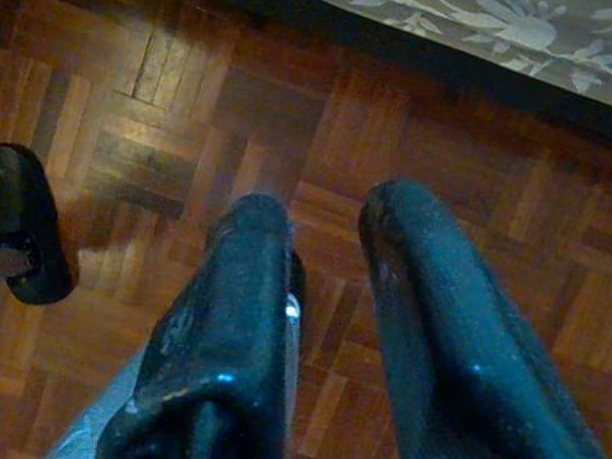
Operator: How far away from the viewer does point (x=106, y=256) sit (mm)? Leave out the unit.
Robot: 667
Operator: depth from camera for point (x=33, y=62)
Report lengths in mm. Leave out the unit.
Robot: 631
Operator: Depth to point (x=93, y=183), please. Report lengths in mm. Leave out the unit.
Robot: 652
